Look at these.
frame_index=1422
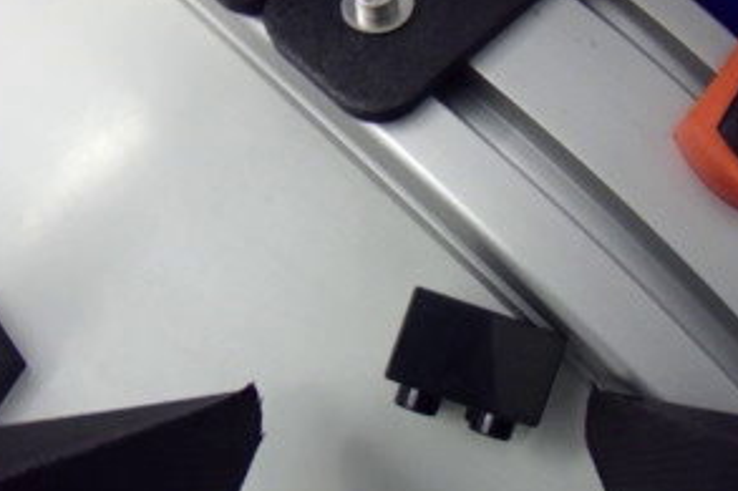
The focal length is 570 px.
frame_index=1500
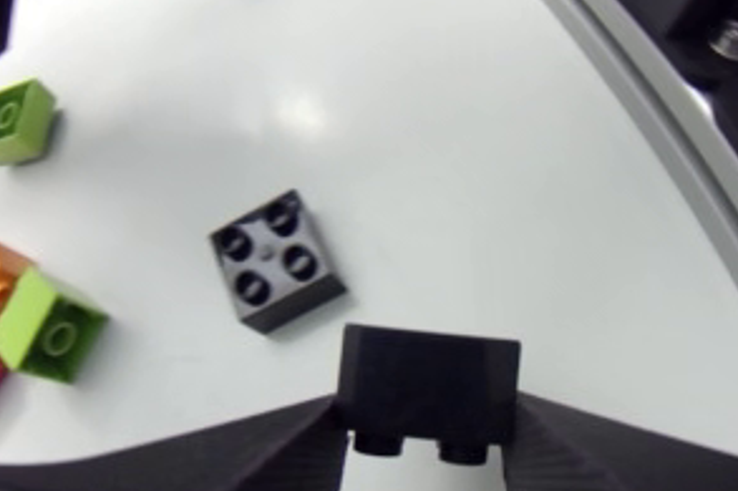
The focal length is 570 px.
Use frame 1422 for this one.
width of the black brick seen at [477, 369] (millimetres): 19
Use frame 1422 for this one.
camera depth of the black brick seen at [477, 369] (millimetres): 110
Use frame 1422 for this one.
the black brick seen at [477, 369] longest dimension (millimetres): 32
